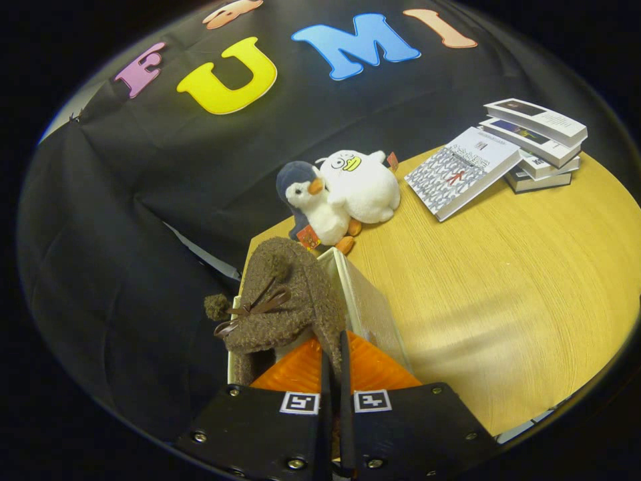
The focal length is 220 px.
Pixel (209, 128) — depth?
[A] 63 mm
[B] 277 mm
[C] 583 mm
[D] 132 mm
C
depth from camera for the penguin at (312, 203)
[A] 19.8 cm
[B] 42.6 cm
B
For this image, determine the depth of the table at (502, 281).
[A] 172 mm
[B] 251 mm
B
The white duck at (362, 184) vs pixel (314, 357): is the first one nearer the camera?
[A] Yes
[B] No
B
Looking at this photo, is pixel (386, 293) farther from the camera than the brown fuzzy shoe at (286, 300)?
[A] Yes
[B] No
A
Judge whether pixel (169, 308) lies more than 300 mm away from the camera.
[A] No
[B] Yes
B
